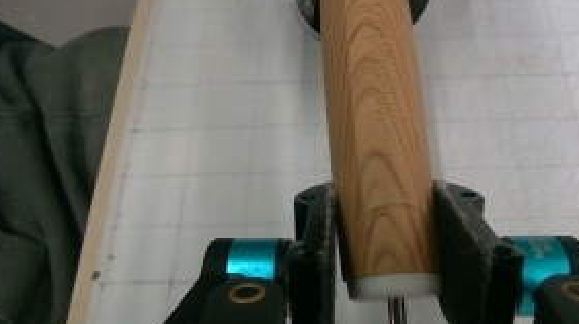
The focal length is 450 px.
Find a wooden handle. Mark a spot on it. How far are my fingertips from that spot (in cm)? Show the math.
Where the fingertips would meet: pixel (374, 237), depth ≈ 11.2 cm
Wooden handle: pixel (378, 148), depth ≈ 8.5 cm
Ahead = object depth − fingertip depth = 8.5 − 11.2 = -2.7 cm
Right of the fingertips ≈ -0.1 cm
Down from the fingertips ≈ -1.9 cm
Straight-line distance = √(ahead² + right² + down²) = √((-2.7)² + (-0.1)² + (-1.9)²) = 3.3 cm
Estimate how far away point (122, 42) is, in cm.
28.4
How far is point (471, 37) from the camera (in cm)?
18.0
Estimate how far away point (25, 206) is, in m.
0.24
